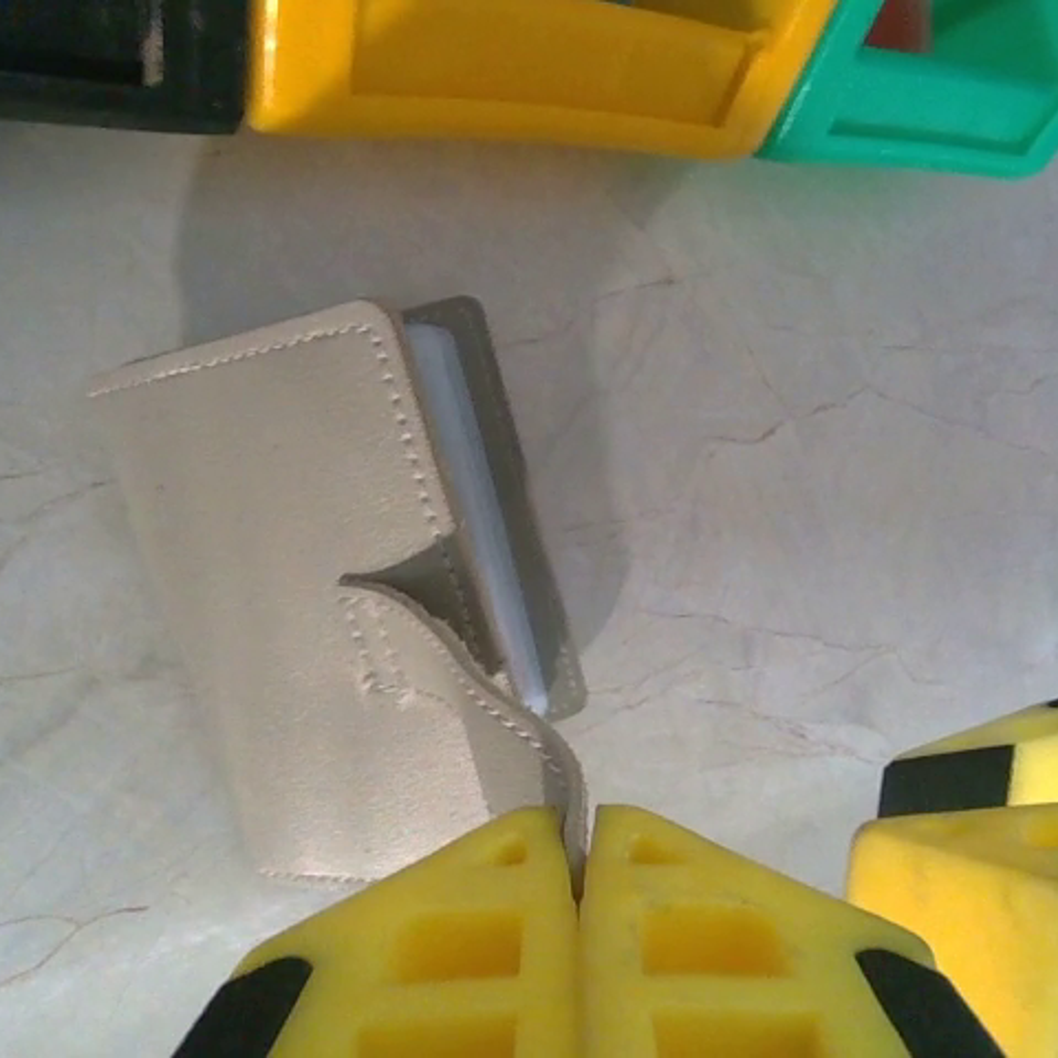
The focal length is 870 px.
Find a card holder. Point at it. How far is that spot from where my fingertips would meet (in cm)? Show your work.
Where the fingertips would meet: pixel (576, 859), depth ≈ 9.3 cm
Card holder: pixel (364, 622), depth ≈ 14.6 cm
Ahead = object depth − fingertip depth = 14.6 − 9.3 = 5.3 cm
Right of the fingertips ≈ -3.5 cm
Down from the fingertips ≈ -2.0 cm
Distance = √(ahead² + right² + down²) = √(5.3² + (-3.5)² + (-2.0)²) = 6.7 cm
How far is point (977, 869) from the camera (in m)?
0.098
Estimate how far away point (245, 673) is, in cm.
16.4
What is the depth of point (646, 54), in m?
0.178
